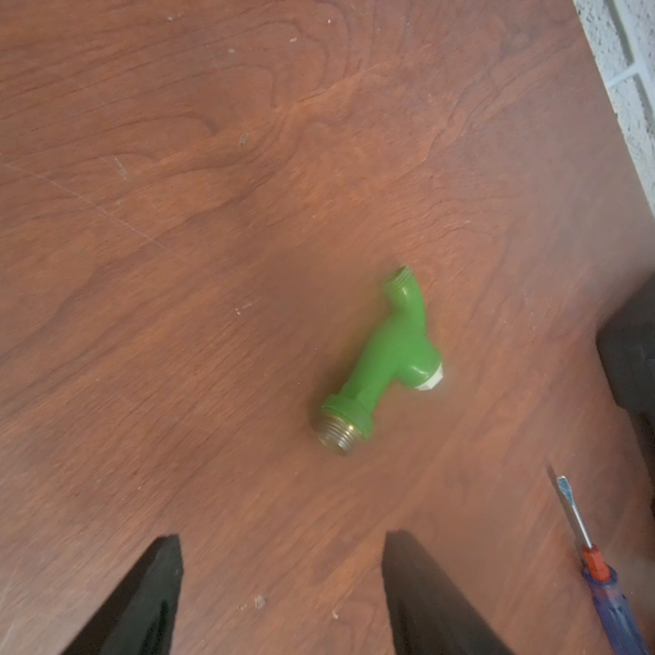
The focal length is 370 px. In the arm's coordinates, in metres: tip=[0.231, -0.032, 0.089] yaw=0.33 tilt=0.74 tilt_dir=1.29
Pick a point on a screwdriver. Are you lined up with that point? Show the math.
Screwdriver: at (601, 576)
Where the gripper would land if lowered straight down: (204, 471)
Error right in the image ≈ 0.305 m
Error up in the image ≈ -0.102 m
Image right, in the arm's axes = (cos(yaw), sin(yaw)) = (cos(0.33), sin(0.33)) = (0.946, 0.324)
Image up, in the arm's axes = (-sin(yaw), cos(yaw)) = (-0.324, 0.946)
Move = error right × image right + error up × image up = 0.305 × (0.946, 0.324) + (-0.102) × (-0.324, 0.946) = (0.322, 0.002) m
New position = tip + move = (0.231, -0.032) + (0.322, 0.002) = (0.553, -0.030) m
Length of the move = √(0.322² + 0.002²) = 0.322 m
Lined up (within 0.02 m)? 0.322 ≥ 0.02, so no
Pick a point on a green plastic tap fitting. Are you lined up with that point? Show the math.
Green plastic tap fitting: at (400, 356)
Where the gripper would land if lowered straight down: (204, 471)
Error right in the image ≈ 0.097 m
Error up in the image ≈ 0.050 m
Image right, in the arm's axes = (cos(yaw), sin(yaw)) = (cos(0.33), sin(0.33)) = (0.946, 0.324)
Image up, in the arm's axes = (-sin(yaw), cos(yaw)) = (-0.324, 0.946)
Move = error right × image right + error up × image up = 0.097 × (0.946, 0.324) + 0.050 × (-0.324, 0.946) = (0.076, 0.079) m
New position = tip + move = (0.231, -0.032) + (0.076, 0.079) = (0.307, 0.047) m
Length of the move = √(0.076² + 0.079²) = 0.110 m
Lined up (within 0.02 m)? 0.110 ≥ 0.02, so no
